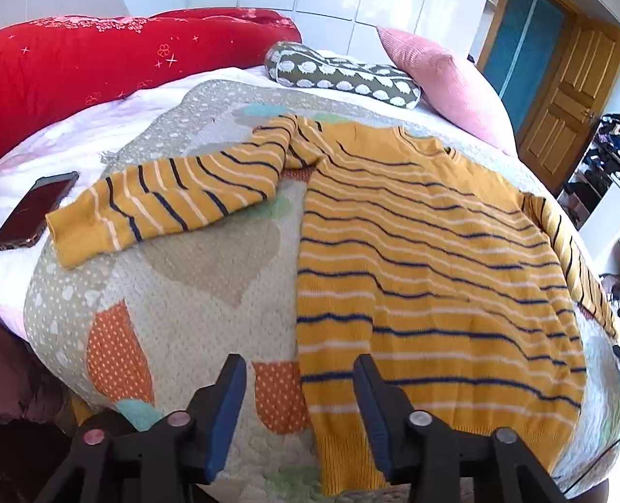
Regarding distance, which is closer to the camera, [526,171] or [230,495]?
[230,495]

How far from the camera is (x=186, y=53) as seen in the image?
55.3 cm

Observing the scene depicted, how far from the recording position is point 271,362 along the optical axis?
0.19 meters

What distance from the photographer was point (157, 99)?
1.674ft

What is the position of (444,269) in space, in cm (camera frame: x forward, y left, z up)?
(27.6, -13.4, -1.6)

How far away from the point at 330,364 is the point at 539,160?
316.5cm

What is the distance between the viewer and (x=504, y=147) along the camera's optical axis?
0.69m

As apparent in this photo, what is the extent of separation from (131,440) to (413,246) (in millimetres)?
283

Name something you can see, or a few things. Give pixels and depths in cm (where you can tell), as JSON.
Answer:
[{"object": "pink pillow", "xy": [441, 80], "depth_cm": 56.1}, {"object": "yellow striped sweater", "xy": [423, 268], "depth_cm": 26.4}, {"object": "phone", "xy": [34, 213]}]

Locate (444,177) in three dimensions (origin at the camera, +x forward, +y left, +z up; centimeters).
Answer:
(42.8, -21.2, 12.2)

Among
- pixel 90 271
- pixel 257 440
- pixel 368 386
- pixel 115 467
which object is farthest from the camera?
pixel 90 271

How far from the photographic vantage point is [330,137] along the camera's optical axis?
17.22 inches

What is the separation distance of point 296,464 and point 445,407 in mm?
115

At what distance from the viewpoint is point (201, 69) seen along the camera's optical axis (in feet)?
2.02

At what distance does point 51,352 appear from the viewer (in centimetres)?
17.2

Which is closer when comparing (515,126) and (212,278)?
(212,278)

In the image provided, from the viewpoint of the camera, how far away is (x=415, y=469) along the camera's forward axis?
5.7 cm

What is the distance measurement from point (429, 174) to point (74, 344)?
1.488 feet
